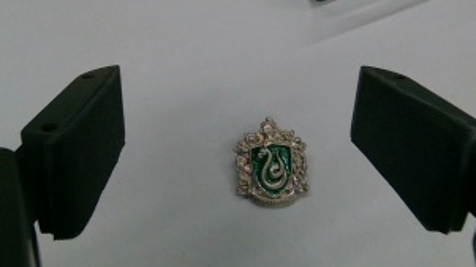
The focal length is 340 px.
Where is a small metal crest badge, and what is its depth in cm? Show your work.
Pixel: (271, 161)
Edges: (269, 117), (273, 204)
Apparent span = sqrt((273 - 269)**2 + (204 - 117)**2) = 87 px
Physical span ~ 4.0 cm
Depth = focal length * physical span / apparent span = 340 * 4.0 / 87 = 15.6 cm
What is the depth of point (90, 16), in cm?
21.4
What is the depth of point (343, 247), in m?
0.151
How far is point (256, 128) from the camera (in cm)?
17.8
